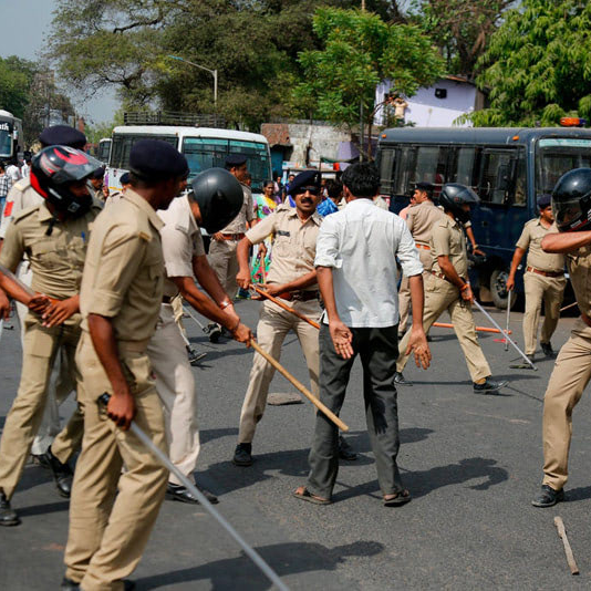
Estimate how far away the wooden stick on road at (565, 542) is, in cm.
473.2
